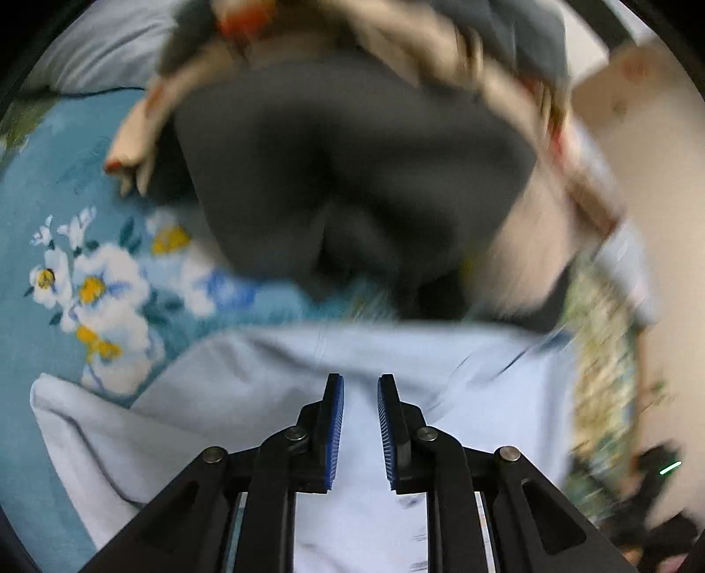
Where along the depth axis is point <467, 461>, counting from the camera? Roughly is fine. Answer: I'd say 6 centimeters.
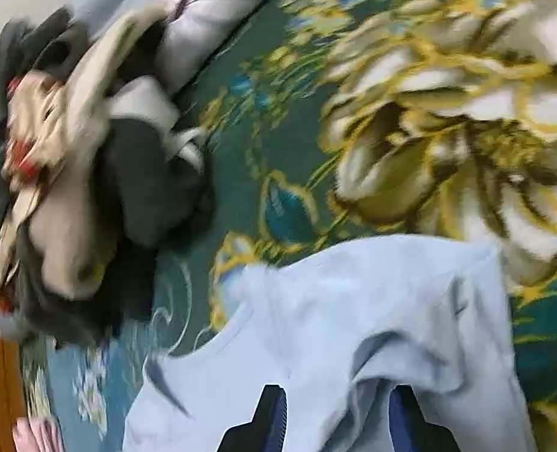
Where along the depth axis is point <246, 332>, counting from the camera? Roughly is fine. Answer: I'd say 22 centimeters.
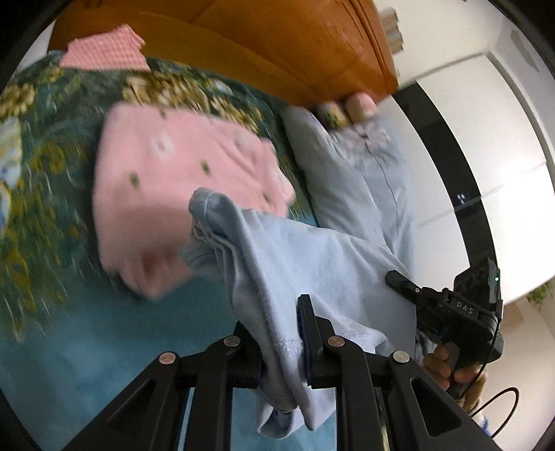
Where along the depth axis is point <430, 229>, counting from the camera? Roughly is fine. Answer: I'd say 146 centimeters.
